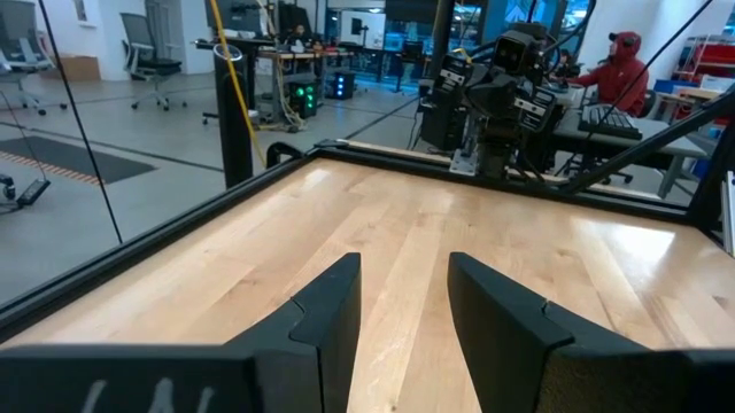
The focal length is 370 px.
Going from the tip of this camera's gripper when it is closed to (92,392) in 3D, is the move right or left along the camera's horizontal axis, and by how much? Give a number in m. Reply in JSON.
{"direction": "left", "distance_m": 0.037}

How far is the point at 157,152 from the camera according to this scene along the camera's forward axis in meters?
3.489

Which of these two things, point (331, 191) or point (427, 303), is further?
point (331, 191)

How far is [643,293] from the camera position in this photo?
0.440 metres

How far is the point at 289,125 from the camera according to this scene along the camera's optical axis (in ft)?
15.860

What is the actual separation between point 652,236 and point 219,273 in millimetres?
653

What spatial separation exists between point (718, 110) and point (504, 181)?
1.124 ft

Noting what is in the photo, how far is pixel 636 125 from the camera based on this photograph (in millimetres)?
1166

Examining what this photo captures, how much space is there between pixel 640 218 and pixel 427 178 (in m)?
0.393

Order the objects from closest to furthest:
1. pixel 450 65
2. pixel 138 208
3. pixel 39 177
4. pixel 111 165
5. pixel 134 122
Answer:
pixel 450 65, pixel 138 208, pixel 39 177, pixel 111 165, pixel 134 122

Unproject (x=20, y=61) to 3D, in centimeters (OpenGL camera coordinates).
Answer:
(-392.7, 167.6, -414.0)

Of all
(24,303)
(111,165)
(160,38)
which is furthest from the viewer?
(160,38)

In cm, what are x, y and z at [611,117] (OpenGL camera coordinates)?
(74.1, 28.7, -113.5)

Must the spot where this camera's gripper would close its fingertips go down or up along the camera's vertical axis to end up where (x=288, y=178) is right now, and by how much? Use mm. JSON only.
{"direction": "up", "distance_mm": 78}

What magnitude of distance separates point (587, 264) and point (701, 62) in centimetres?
580.3

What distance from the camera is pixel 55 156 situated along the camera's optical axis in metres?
3.124

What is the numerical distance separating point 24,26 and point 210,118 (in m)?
2.077

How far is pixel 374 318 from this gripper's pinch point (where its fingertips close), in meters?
0.261

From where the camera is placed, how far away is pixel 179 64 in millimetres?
5404

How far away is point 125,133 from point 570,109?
4260mm

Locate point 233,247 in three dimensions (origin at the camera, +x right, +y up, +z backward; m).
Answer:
(-0.165, -0.044, -0.447)

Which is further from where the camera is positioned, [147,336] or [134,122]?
[134,122]

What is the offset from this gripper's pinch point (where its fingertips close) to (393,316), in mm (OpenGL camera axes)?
(12, -83, -253)

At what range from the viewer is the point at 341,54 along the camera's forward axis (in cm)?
525.3

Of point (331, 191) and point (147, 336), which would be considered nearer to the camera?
point (147, 336)

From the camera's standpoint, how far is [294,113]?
5129 mm

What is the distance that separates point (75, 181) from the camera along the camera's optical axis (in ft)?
8.952
